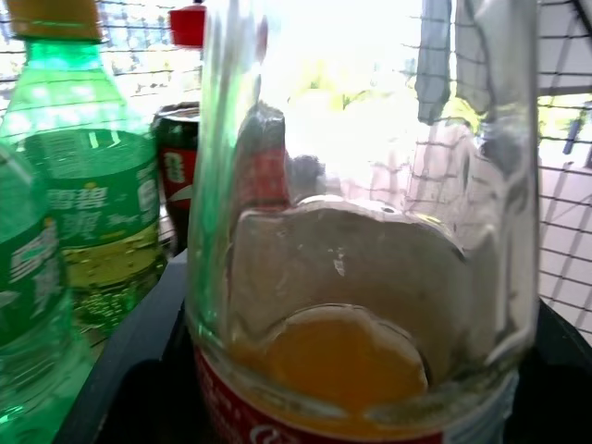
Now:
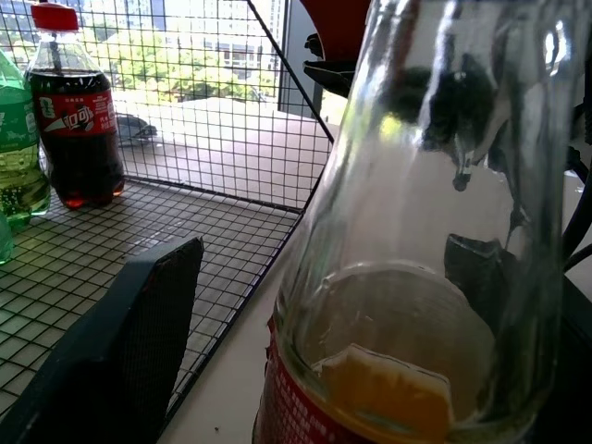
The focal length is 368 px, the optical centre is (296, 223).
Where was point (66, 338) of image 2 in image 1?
on the gripper
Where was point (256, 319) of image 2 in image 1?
out of view
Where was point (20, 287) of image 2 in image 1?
out of view
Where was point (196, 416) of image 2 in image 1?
out of view
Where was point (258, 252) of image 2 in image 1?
out of view
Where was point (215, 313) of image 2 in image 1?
out of view
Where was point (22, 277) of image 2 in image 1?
out of view
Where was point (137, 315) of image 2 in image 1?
on the gripper
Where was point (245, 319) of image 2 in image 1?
out of view
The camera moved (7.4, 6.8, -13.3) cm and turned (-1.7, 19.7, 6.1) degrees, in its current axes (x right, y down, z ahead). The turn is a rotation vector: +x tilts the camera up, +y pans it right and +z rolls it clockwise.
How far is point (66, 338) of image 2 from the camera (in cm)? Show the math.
Same point in image 1: it moves with the camera, so can't triangulate
Estimated depth ≈ 5.9 cm
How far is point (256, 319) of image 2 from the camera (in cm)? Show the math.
Same point in image 1: out of view, so can't triangulate
Estimated depth ≈ 22.4 cm
